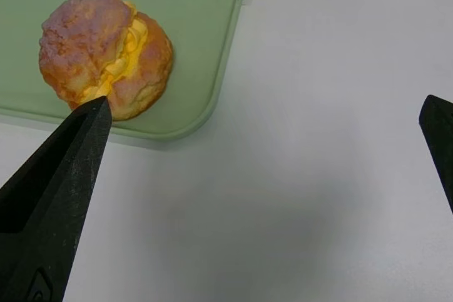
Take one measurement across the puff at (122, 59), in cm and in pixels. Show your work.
Real size ≈ 7.5 cm
Edge pixels: (41, 37), (169, 73)
Size in the image = sqrt((169 - 41)^2 + (73 - 37)^2) = 133 px
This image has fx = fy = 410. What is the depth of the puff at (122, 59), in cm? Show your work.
Depth = focal length * real size / size in the image = 410 * 7.5 / 133 = 23.1 cm
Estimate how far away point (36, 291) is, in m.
0.072
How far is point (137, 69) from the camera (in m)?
0.233
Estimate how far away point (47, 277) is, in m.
0.077
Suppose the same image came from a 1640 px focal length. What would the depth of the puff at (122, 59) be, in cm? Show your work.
Depth = focal length * real size / size in the image = 1640 * 7.5 / 133 = 92.5 cm
